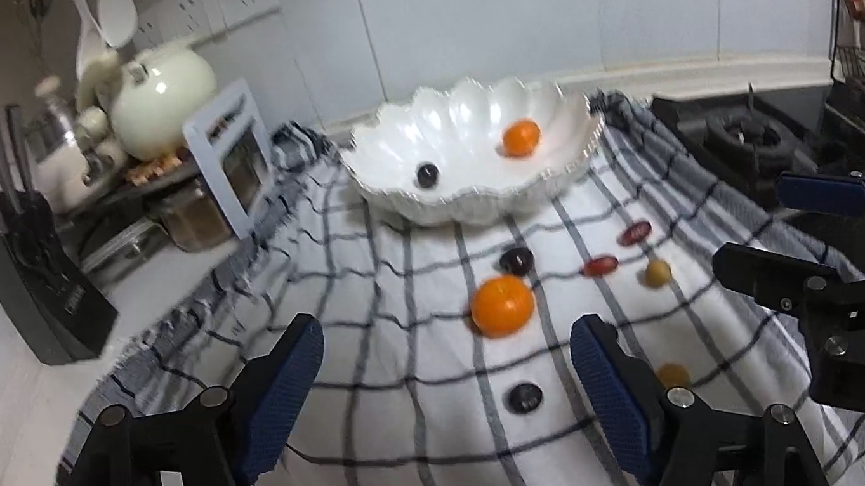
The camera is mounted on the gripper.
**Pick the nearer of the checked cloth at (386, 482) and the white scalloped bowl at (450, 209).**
Comparing the checked cloth at (386, 482) and the white scalloped bowl at (450, 209), the smaller distance from the camera belongs to the checked cloth.

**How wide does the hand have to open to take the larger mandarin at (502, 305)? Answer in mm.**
The larger mandarin at (502, 305) is approximately 47 mm in width.

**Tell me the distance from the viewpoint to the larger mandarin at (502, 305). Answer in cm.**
The distance between the lens and the larger mandarin at (502, 305) is 26.1 cm.

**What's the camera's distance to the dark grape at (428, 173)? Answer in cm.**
The z-distance from the camera to the dark grape at (428, 173) is 42.8 cm.

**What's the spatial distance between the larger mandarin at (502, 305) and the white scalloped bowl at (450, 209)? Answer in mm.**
The larger mandarin at (502, 305) and the white scalloped bowl at (450, 209) sit about 99 mm from each other.

